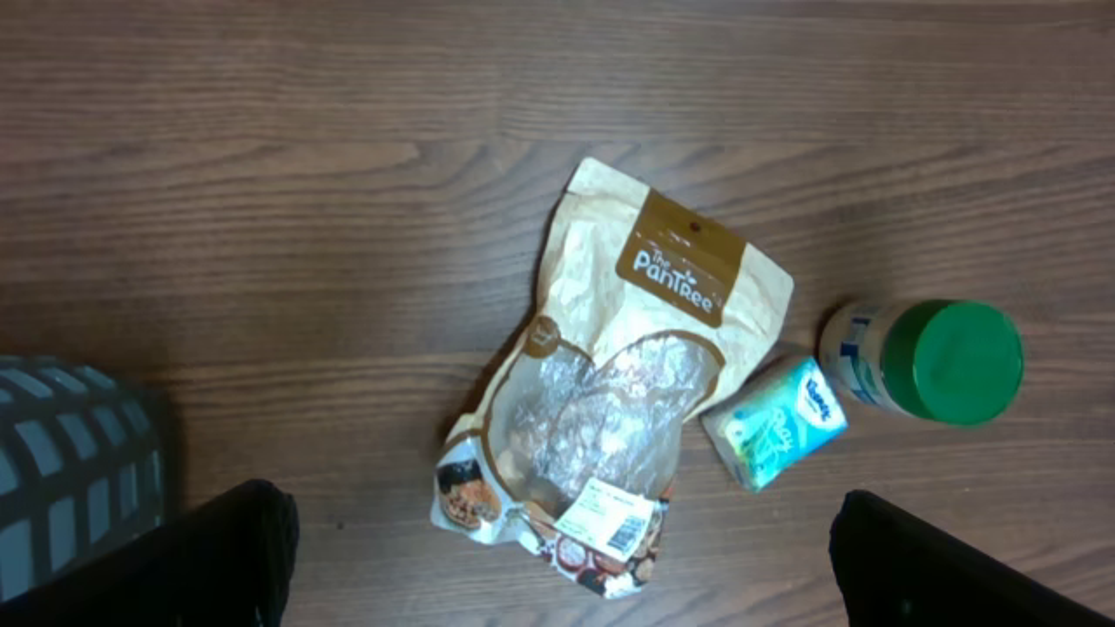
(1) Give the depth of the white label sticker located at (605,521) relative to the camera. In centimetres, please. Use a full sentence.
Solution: From where the picture was taken, the white label sticker located at (605,521) is about 30.6 cm away.
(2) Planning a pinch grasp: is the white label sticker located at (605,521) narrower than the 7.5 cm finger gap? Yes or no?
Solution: yes
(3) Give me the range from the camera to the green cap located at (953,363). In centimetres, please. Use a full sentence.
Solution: The depth of the green cap located at (953,363) is 28.8 cm.
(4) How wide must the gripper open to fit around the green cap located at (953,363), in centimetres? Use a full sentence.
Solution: The green cap located at (953,363) has a width of 6.9 cm.
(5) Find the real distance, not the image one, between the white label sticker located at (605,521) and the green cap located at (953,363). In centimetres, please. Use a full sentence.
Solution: Measured point to point, the white label sticker located at (605,521) and the green cap located at (953,363) are 19.9 cm apart.
